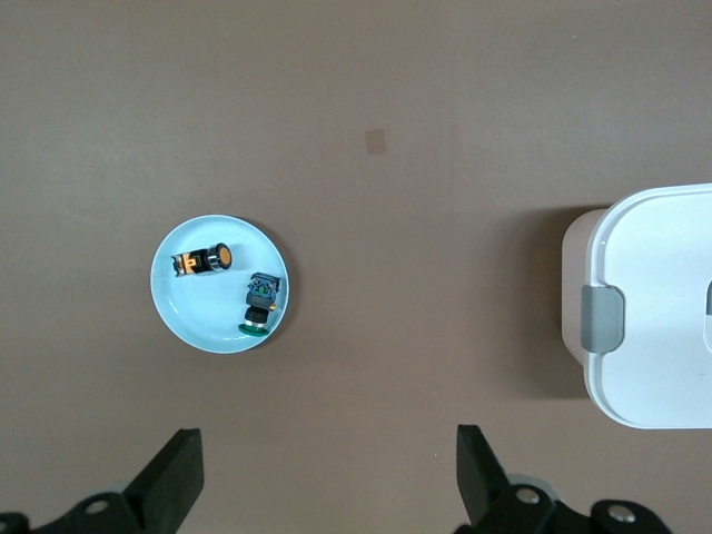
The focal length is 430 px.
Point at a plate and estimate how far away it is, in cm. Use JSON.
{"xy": [177, 318], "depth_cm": 58.1}
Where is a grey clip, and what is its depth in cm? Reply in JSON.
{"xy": [603, 318], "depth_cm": 40.0}
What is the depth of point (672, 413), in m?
0.411
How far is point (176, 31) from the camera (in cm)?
52.6
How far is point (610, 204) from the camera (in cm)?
52.7
